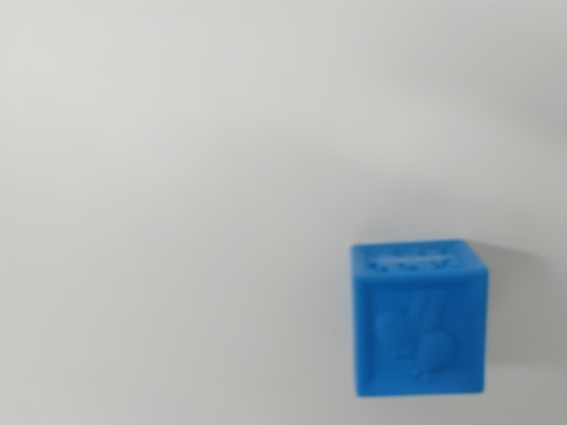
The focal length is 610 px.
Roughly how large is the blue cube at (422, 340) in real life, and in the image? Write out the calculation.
True span ≈ 7.0 cm
Edges: (419, 243), (424, 394)
Span in pixels = sqrt((424 - 419)^2 + (394 - 243)^2) = 151 px
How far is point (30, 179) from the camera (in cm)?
28.1
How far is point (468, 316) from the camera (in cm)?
25.2
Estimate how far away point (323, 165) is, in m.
0.281
